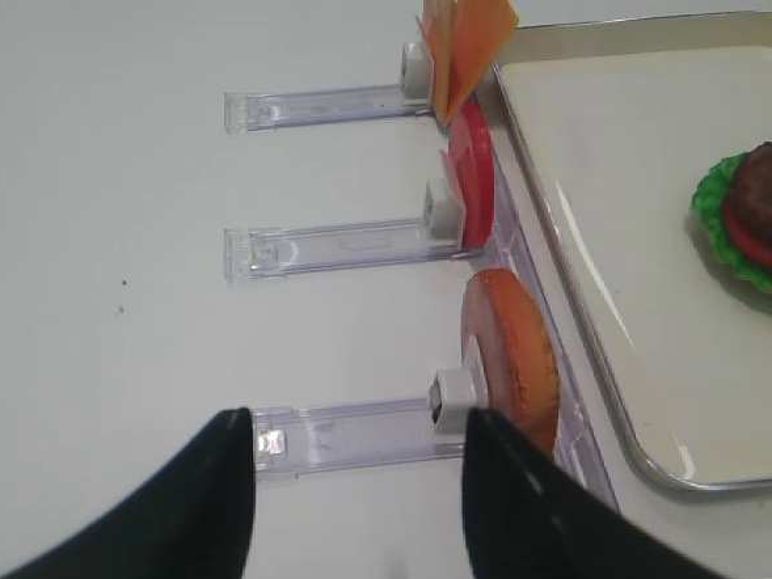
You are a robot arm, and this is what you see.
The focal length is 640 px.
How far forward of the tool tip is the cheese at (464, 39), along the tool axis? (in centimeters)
34.6 centimeters.

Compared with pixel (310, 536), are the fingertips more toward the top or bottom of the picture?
Top.

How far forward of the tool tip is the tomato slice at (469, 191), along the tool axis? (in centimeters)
24.9 centimeters.

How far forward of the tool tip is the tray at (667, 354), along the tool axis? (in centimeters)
21.3 centimeters.

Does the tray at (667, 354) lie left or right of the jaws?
Right.

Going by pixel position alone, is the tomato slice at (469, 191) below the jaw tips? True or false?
False.

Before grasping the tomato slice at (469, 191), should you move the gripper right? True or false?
True.

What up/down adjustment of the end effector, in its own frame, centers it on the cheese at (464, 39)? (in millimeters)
66 millimeters up.

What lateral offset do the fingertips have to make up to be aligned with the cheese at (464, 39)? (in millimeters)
74 millimeters to the right.

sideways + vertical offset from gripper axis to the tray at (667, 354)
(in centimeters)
17.3 centimeters to the right and 9.5 centimeters down.

